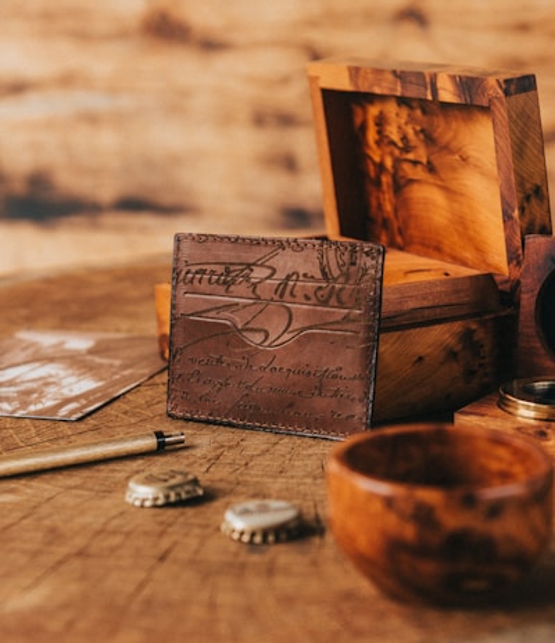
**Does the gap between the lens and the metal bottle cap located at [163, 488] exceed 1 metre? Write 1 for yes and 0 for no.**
0

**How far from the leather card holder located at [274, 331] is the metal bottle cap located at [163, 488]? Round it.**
That's roughly 0.12 metres.

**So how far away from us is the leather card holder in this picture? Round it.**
0.87 metres from the camera.

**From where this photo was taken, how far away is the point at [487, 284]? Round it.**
The camera is 0.94 metres from the point at [487, 284].

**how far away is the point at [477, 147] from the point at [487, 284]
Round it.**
approx 0.08 metres

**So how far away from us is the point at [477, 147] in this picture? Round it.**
That's 0.97 metres.

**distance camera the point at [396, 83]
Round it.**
Roughly 0.99 metres from the viewpoint.

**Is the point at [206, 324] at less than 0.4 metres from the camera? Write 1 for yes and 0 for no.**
0

